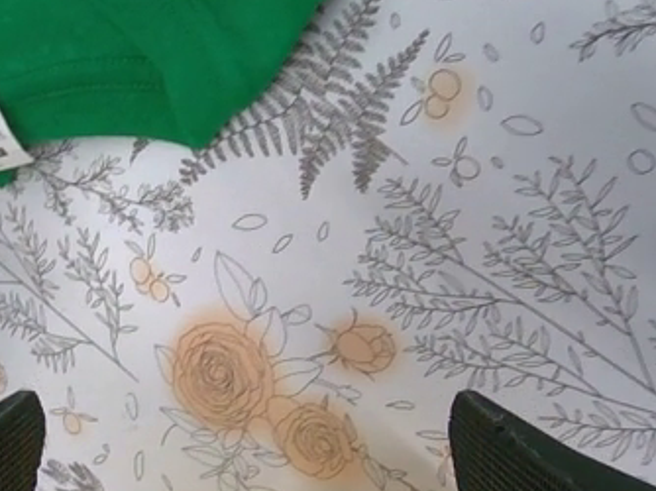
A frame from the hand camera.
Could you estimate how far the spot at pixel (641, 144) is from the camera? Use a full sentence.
The scene depth at the spot at pixel (641, 144) is 0.211 meters.
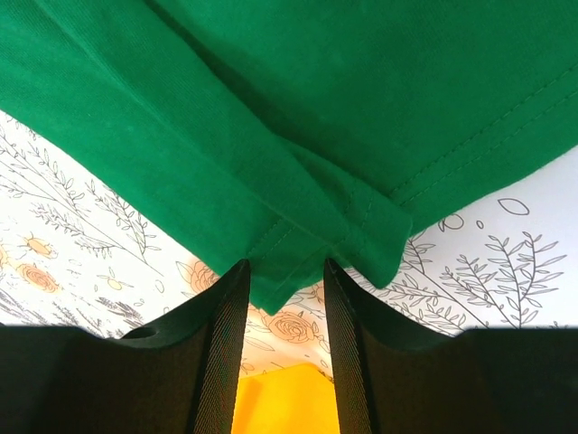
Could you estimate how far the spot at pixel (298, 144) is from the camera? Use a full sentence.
The scene depth at the spot at pixel (298, 144) is 0.119 meters.
